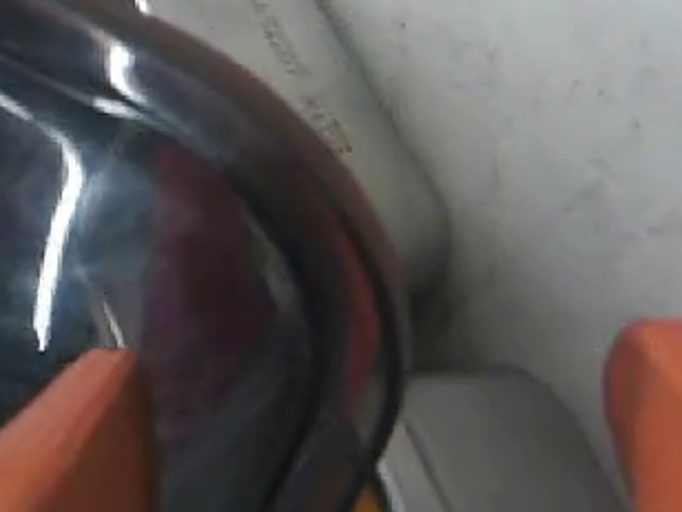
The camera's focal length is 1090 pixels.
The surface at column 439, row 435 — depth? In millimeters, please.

171 mm.

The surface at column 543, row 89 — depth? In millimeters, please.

203 mm.

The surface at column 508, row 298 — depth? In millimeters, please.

213 mm.

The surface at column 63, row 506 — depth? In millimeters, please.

95 mm.

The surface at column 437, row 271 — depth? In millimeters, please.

223 mm.

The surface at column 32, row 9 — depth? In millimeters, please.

123 mm.

